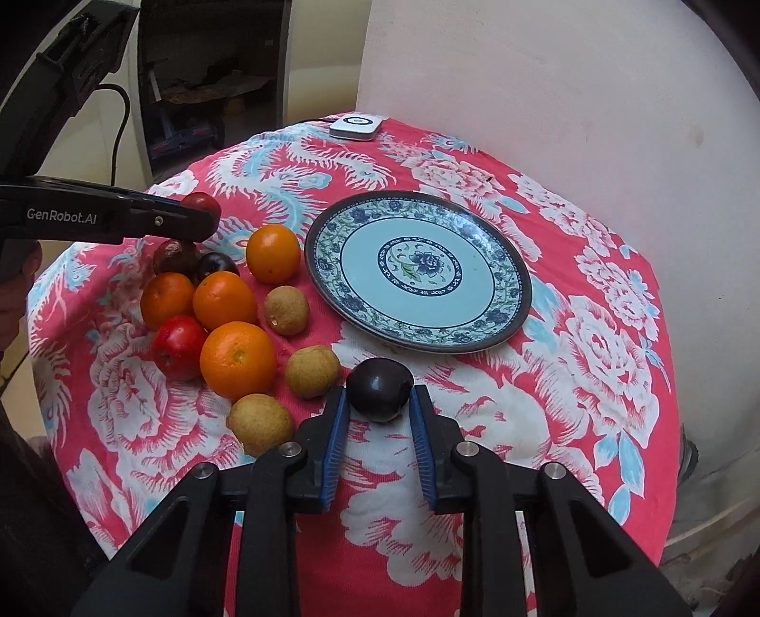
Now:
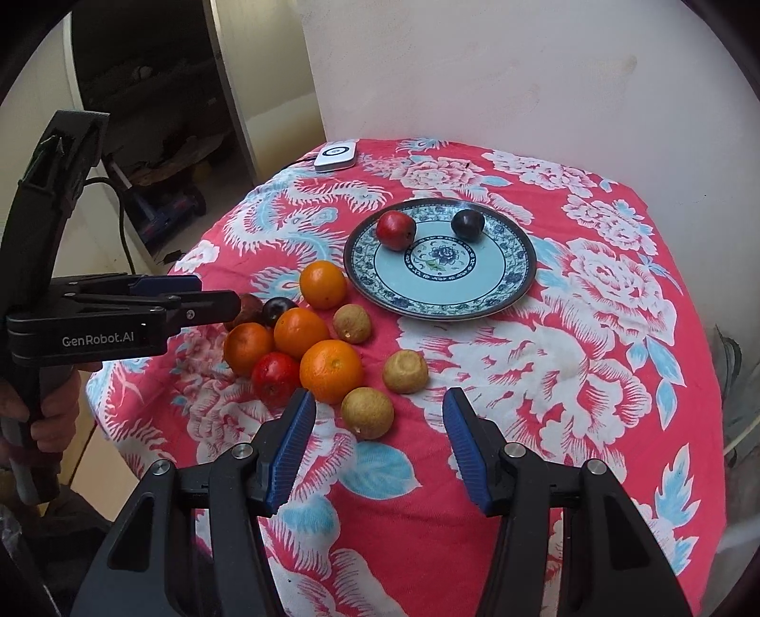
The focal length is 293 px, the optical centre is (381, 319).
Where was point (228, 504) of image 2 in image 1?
on the gripper
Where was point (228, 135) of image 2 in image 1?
[272, 81]
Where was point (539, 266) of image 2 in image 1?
[531, 313]
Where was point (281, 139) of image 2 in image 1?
[319, 100]
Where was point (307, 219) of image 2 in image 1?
[296, 178]
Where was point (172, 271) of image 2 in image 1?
[147, 191]
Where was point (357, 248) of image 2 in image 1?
[331, 224]
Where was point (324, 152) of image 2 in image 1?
[346, 118]
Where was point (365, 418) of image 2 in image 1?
[250, 435]
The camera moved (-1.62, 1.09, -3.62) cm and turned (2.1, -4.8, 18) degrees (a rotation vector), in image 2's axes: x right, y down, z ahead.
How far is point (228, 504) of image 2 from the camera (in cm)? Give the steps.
Match in image 1: it moves with the camera, so can't triangulate
Depth by eye ≈ 5.3 cm
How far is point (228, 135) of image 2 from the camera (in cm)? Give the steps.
Match in image 1: (272, 81)
Lens distortion: too large to triangulate
Depth by eye ≈ 218.2 cm
